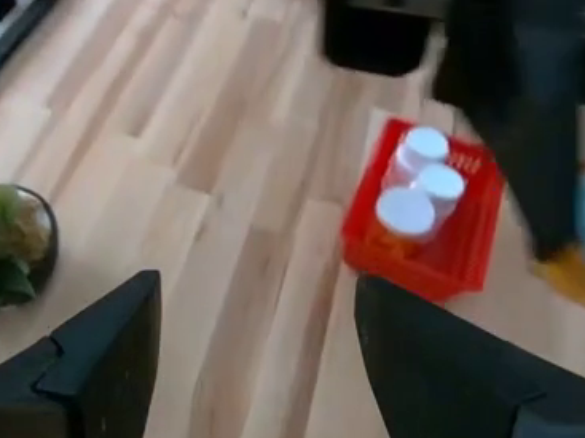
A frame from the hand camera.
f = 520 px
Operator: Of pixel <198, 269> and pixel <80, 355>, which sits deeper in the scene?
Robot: pixel <198, 269>
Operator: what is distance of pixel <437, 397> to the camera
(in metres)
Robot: roughly 0.080 m
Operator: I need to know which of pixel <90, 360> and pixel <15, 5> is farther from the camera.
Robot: pixel <15, 5>
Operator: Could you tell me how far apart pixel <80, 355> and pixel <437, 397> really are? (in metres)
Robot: roughly 0.052 m
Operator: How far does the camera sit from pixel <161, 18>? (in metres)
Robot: roughly 0.624 m
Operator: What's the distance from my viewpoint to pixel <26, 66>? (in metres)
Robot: roughly 0.544 m
